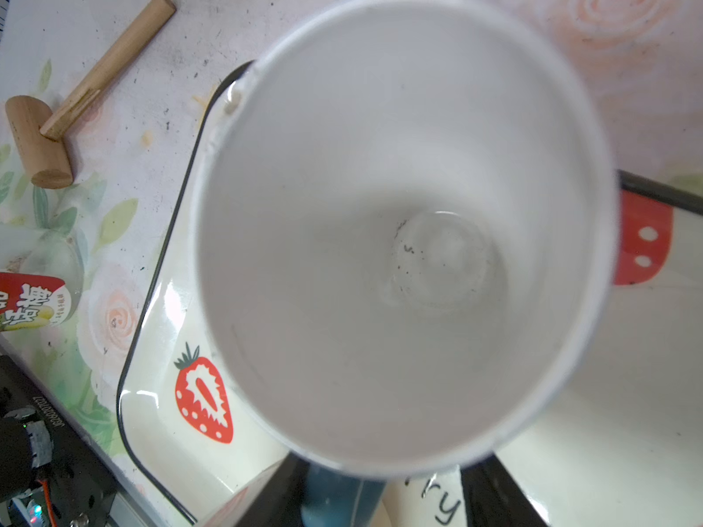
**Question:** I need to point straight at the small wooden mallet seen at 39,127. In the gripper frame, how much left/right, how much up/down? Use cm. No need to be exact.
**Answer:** 29 cm left; 8 cm up

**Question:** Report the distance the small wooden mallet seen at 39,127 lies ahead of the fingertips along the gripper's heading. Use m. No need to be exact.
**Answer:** 0.22 m

